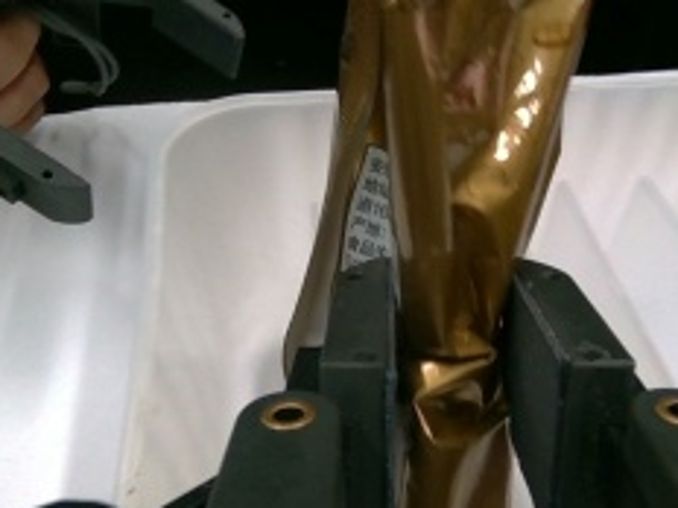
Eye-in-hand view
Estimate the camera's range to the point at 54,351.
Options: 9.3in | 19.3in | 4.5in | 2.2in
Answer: 9.3in
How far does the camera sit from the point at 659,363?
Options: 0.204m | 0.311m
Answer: 0.204m
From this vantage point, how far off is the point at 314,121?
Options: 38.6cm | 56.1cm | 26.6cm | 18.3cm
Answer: 18.3cm
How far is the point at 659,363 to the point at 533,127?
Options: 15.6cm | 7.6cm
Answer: 15.6cm
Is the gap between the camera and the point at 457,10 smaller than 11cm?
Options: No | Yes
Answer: Yes
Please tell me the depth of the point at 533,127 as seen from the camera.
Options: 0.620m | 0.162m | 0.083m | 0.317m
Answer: 0.083m
